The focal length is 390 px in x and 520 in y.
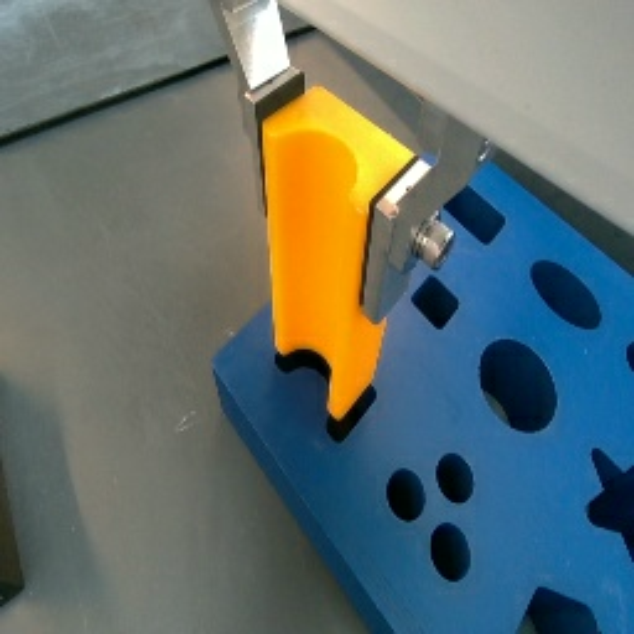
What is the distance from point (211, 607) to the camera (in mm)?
205

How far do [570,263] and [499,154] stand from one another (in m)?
0.129

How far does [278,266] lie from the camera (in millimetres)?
166

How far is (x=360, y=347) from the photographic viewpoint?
0.162m

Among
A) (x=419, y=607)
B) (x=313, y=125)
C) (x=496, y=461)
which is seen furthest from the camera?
(x=496, y=461)

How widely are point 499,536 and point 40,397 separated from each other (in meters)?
0.274

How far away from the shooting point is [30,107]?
33.7 centimetres

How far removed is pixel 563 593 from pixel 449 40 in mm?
188

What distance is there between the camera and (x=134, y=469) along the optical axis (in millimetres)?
232

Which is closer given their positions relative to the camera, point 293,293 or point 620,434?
point 293,293

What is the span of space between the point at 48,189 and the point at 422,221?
0.331 meters

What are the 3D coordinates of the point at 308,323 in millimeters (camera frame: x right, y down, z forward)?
(-1, 2, 191)

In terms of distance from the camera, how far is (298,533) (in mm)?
223

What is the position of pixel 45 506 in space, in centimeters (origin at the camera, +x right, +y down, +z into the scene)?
(-15.2, 8.2, 22.1)

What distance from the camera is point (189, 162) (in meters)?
0.342

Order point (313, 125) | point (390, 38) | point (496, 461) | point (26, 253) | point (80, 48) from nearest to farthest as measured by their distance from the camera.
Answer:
point (390, 38)
point (313, 125)
point (496, 461)
point (26, 253)
point (80, 48)

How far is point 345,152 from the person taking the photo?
0.422 feet

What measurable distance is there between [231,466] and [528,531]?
0.162 meters

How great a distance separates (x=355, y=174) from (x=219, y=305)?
18.1 centimetres

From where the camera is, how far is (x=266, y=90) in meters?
0.131

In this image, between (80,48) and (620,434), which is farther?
(80,48)

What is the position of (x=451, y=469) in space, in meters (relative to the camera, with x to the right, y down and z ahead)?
(0.075, 0.061, 0.204)

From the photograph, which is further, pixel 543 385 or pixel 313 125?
pixel 543 385
